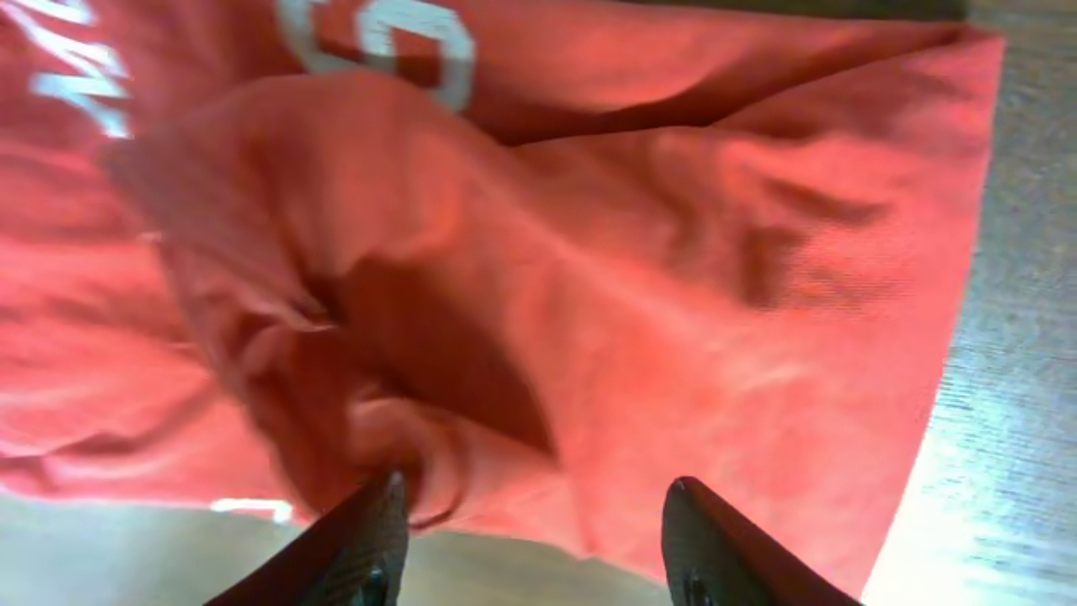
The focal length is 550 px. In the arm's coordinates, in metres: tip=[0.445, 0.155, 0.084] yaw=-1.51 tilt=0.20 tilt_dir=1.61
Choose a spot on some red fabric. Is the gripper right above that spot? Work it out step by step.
Red fabric: pixel (566, 287)
Going straight down, the gripper lands at: (587, 312)
Error right in the picture ≈ -0.007 m
Error up in the picture ≈ 0.007 m
Picture right, in the arm's axes = (cos(yaw), sin(yaw)) = (cos(-1.51), sin(-1.51)) = (0.061, -0.998)
Picture up, in the arm's axes = (-sin(yaw), cos(yaw)) = (0.998, 0.061)
Move = error right × picture right + error up × picture up = -0.007 × (0.061, -0.998) + 0.007 × (0.998, 0.061) = (0.007, 0.007) m
Goal = tip + move = (0.445, 0.155) + (0.007, 0.007) = (0.452, 0.162) m
Distance to move = √(0.007² + 0.007²) = 0.010 m
Lined up (within 0.02 m)? 0.010 < 0.02, so yes
